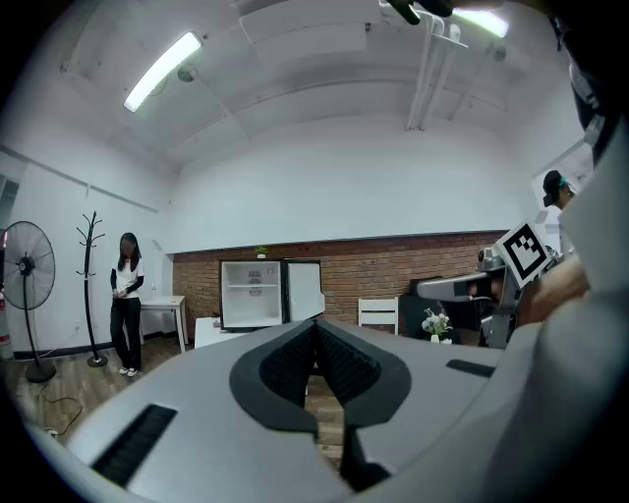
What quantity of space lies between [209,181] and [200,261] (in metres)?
1.215

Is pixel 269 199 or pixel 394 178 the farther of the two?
pixel 269 199

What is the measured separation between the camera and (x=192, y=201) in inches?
74.34

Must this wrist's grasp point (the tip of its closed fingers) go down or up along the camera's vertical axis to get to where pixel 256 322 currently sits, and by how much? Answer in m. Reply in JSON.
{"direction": "down", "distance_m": 0.443}

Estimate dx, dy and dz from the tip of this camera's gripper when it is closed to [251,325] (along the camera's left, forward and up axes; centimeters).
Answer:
(40.7, 73.4, -43.5)

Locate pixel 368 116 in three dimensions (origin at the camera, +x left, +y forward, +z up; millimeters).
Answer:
(-723, 1519, 1773)

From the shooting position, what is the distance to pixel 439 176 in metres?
1.239

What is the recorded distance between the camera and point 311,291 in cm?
109.4

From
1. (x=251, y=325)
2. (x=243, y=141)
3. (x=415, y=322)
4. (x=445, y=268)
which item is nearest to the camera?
(x=251, y=325)

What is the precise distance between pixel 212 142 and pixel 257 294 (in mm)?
2488

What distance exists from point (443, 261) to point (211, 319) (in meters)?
2.230

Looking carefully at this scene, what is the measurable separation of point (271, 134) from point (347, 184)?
139.4 centimetres

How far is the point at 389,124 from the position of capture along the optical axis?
1.444 metres

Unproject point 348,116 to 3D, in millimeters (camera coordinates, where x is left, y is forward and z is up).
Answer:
(-464, 1571, 1784)

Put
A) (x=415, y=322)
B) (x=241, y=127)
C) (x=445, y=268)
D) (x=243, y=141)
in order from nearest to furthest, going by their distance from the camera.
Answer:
(x=415, y=322)
(x=445, y=268)
(x=241, y=127)
(x=243, y=141)

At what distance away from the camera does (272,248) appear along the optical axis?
1624 millimetres

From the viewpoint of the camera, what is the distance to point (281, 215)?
4.978ft

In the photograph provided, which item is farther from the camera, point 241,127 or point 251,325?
point 241,127

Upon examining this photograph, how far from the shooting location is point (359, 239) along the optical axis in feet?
4.497

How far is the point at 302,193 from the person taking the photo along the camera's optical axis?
150.7cm

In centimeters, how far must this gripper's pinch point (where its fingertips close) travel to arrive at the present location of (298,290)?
91.3

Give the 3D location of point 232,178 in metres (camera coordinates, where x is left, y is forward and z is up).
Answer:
(1.103, 1.758, 0.964)

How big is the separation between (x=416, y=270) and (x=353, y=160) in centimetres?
132.6

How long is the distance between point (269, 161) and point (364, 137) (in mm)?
1194

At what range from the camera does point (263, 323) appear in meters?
0.893

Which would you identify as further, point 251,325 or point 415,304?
point 415,304

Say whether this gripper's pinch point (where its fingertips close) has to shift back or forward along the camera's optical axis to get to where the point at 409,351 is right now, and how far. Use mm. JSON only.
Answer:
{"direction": "back", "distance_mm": 53}
